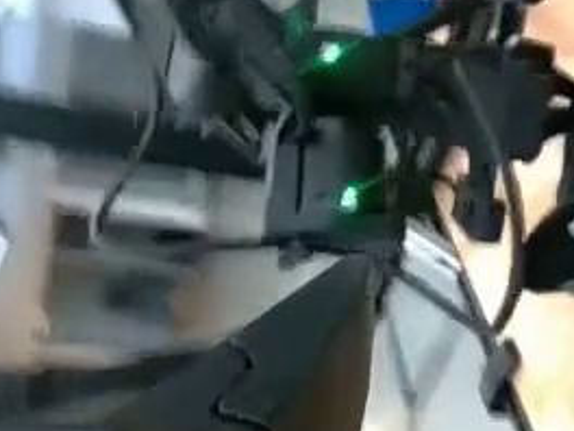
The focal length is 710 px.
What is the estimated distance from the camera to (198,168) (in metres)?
0.67

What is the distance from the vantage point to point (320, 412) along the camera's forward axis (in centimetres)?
7.5

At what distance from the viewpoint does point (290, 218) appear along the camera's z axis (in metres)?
0.39

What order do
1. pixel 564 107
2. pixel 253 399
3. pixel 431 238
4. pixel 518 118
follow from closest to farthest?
1. pixel 253 399
2. pixel 518 118
3. pixel 564 107
4. pixel 431 238

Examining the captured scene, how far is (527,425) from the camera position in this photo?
1.627ft

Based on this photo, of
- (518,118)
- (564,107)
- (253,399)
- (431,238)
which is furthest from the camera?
(431,238)

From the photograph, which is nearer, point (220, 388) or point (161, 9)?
point (220, 388)

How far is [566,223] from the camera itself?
417 mm

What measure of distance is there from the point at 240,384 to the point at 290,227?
0.32m

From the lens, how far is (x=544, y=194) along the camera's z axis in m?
0.53

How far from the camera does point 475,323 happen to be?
604 mm

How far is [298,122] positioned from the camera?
15.03 inches

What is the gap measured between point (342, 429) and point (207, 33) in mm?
327

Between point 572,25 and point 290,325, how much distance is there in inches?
20.05

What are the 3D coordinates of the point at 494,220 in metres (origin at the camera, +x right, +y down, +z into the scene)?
(0.129, 0.004, 0.421)

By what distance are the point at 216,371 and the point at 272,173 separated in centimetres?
32.6

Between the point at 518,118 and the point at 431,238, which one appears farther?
the point at 431,238

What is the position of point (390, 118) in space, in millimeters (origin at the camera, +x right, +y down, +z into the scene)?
(59, -55, 393)

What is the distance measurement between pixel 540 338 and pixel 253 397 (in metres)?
0.48

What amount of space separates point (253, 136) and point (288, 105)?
0.05 meters

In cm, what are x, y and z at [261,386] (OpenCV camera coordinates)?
(-0.2, 1.5, 6.6)

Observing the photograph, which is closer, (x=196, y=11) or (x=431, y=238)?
(x=196, y=11)

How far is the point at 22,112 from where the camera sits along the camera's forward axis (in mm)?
636
